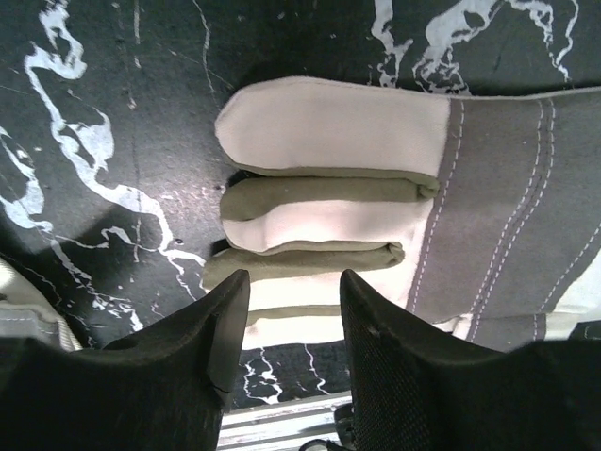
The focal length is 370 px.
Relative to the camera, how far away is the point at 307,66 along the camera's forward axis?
0.130 meters

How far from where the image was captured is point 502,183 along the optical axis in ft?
0.475

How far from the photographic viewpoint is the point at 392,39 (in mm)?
126

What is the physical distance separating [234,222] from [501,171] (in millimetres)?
106

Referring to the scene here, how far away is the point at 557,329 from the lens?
19.7 centimetres

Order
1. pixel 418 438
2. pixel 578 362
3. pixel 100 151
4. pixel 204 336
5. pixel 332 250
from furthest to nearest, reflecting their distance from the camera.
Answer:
pixel 332 250 > pixel 100 151 > pixel 204 336 > pixel 418 438 > pixel 578 362

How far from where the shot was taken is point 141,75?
0.423ft

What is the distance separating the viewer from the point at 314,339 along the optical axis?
0.205 metres

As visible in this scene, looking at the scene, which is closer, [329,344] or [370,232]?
[370,232]

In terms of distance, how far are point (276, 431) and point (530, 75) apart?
0.893 feet

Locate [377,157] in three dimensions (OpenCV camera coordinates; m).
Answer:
(0.029, -0.026, 0.139)

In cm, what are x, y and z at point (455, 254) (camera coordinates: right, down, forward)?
(7.1, 1.3, 16.9)

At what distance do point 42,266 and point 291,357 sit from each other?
140mm

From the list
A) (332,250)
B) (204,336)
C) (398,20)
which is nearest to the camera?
(204,336)

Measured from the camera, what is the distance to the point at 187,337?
8.0cm

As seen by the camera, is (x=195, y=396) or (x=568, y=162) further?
(x=568, y=162)

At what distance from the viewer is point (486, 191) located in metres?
0.147

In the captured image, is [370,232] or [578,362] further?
[370,232]

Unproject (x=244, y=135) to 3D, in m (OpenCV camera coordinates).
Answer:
(-0.020, -0.032, 0.132)

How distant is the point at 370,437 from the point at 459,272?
0.115 metres

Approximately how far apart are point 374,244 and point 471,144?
0.056m

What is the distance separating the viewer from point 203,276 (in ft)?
0.557

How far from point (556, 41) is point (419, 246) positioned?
0.091 m
